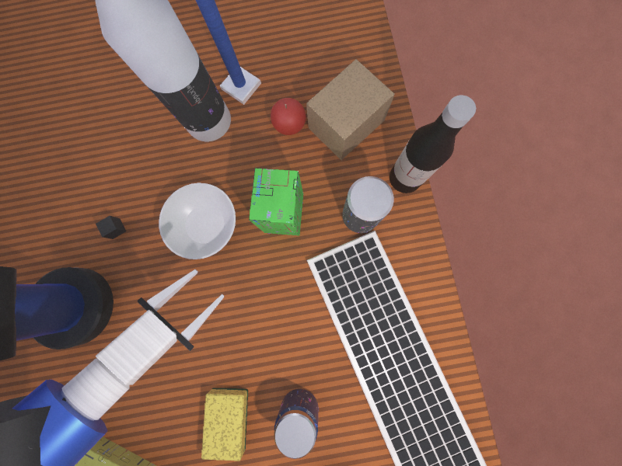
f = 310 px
How far back from the lens is the block at pixel 110,227? In cm, please. A rough figure will do. Tell me briefly. 54 centimeters from the camera.
Give the depth of pixel 387,279 relative to the camera. In cm, please. A rough figure will do. Tell me briefly. Depth: 52 centimeters.
Tell me how far into the scene the keyboard at pixel 393,357 sits, measured from the camera. In cm, please. A rough figure will do. Answer in a sentence. It's 51 centimeters away.
So which is further, pixel 414,410 or pixel 75,422? Tell me briefly. Pixel 414,410, by depth.
Pick the farther one: the bowl at pixel 197,220 or the can at pixel 367,203. Answer in a sentence. The bowl sits farther back.
How far does the camera sit from pixel 193,206? In cm, please. A rough figure will do. Tell me briefly. Roughly 56 centimeters.
depth of pixel 266,415
In cm, please. A rough figure will do. Answer in a sentence. It's 51 centimeters away.
